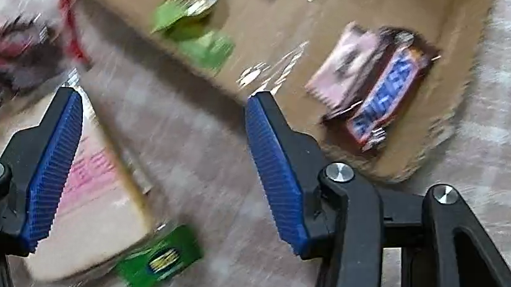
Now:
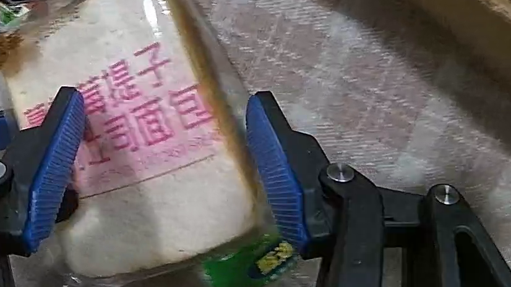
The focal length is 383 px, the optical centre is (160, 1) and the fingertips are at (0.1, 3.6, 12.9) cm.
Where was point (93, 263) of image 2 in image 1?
[45, 270]
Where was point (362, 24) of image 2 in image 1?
[217, 118]
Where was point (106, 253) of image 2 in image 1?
[53, 262]
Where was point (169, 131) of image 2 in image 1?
[89, 177]
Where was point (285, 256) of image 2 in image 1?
[172, 260]
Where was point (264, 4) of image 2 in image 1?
[154, 107]
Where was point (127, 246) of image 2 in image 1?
[67, 255]
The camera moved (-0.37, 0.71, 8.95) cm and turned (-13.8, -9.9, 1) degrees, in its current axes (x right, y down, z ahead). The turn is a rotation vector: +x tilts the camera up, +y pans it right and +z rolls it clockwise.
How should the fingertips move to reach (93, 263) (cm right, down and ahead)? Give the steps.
Match in image 1: (45, 270)
Lens distortion: too large to triangulate
Depth ≈ 11.3 cm
Right of the camera ≈ -2.4 cm
Down from the camera ≈ 9.5 cm
From the fingertips = (right, down, depth) − fingertips = (-2.4, 9.5, 11.3) − (0.1, 3.6, 12.9) = (-2.5, 5.9, -1.6) cm
Is that point where the fingertips would close? no
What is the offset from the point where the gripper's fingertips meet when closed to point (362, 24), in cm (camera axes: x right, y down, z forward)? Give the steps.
Match in image 1: (217, 118)
Lens distortion: too large to triangulate
Depth ≈ 12.9 cm
Right of the camera ≈ 7.6 cm
Down from the camera ≈ 0.9 cm
From the fingertips = (right, down, depth) − fingertips = (7.6, 0.9, 12.9) − (0.1, 3.6, 12.9) = (7.5, -2.7, 0.0) cm
Is that point where the fingertips would close? no
